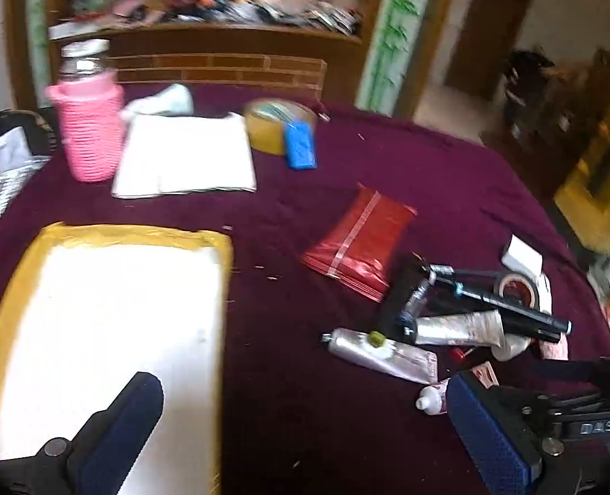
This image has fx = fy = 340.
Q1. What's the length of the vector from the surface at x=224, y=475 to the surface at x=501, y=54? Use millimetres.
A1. 5452 mm

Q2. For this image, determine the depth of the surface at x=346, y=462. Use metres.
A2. 0.21 m

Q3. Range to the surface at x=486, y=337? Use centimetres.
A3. 27 cm

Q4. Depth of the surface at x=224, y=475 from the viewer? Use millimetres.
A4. 188 mm

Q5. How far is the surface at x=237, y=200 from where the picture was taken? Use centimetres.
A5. 39 cm

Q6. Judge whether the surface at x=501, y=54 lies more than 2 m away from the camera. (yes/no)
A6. Yes

